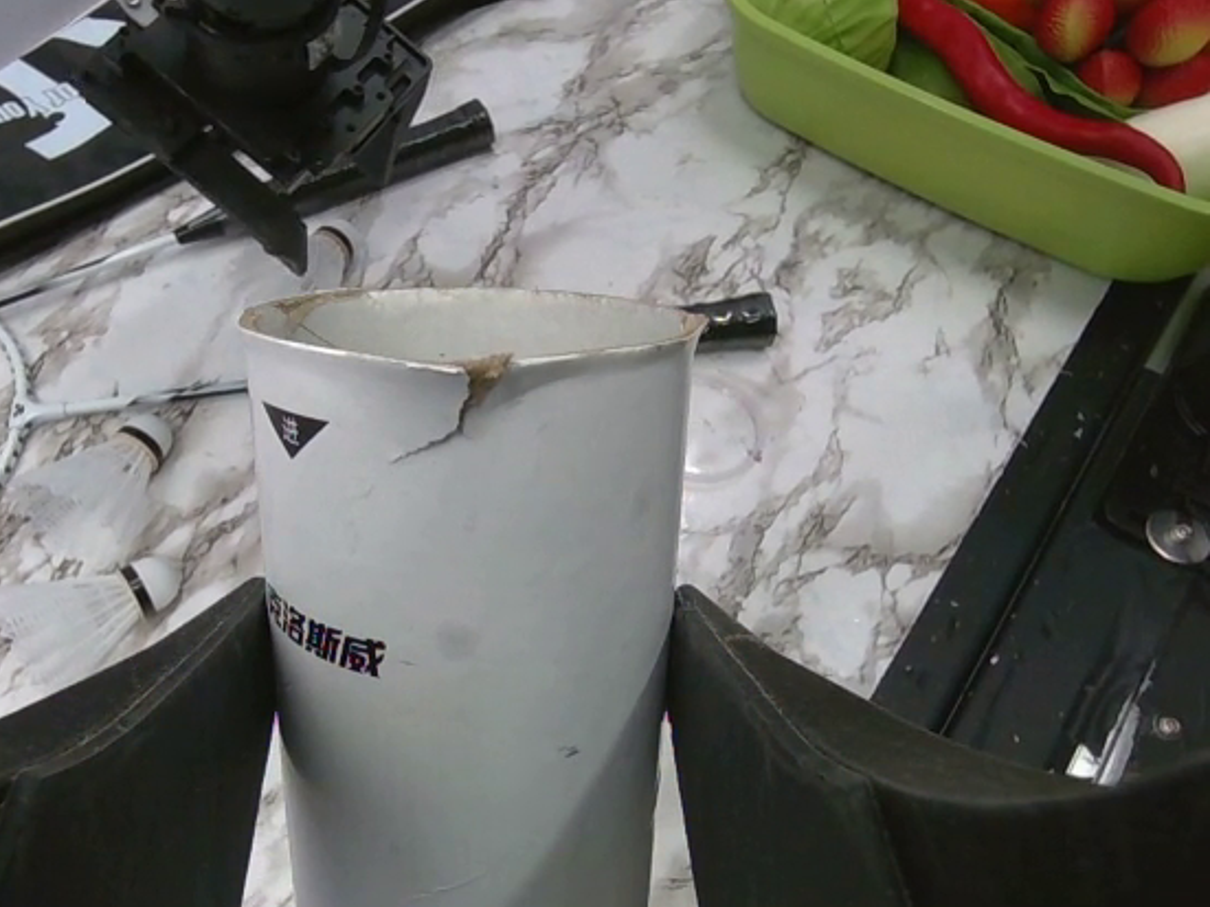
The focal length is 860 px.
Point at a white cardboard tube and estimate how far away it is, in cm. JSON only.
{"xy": [471, 449], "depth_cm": 10.0}
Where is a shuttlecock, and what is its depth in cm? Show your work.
Location: (84, 504)
Edges: (83, 450), (133, 545)
Span in the image = √((133 - 83)² + (545 - 450)²) = 107 px
Actual span ≈ 5.4 cm
Depth = focal length × actual span / span in the image = 860 × 5.4 / 107 = 43.4 cm
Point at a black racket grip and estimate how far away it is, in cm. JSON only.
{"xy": [451, 137], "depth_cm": 54.5}
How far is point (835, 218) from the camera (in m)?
0.532
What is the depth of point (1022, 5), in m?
0.516
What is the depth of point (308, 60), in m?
0.322
